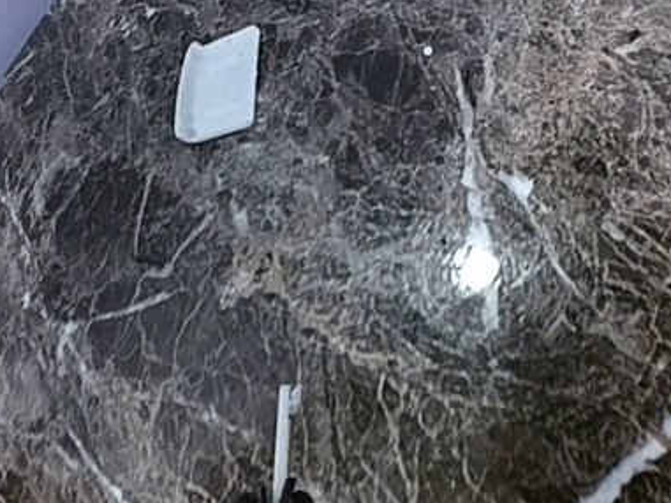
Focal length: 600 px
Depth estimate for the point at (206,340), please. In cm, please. Close to 20.6 centimetres.
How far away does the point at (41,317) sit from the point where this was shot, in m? About 0.258 metres.
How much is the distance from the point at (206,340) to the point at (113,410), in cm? Straight line: 5.3 centimetres.
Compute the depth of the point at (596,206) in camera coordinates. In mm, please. Its depth is about 155 millimetres.
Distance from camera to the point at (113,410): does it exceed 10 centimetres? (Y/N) Y
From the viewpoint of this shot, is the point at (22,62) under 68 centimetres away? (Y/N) Y
